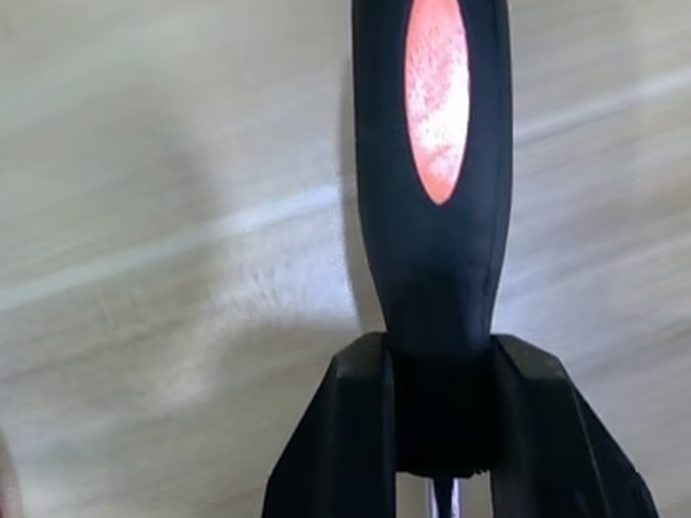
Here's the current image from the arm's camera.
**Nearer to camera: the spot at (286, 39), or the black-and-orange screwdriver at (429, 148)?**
The black-and-orange screwdriver at (429, 148)

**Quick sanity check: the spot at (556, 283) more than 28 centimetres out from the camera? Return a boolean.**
False

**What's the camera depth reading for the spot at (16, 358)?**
15.1 centimetres

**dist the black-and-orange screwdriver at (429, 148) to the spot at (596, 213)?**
5.2 centimetres

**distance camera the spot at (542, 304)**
14.6 centimetres

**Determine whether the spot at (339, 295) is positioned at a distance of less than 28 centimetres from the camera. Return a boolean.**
True

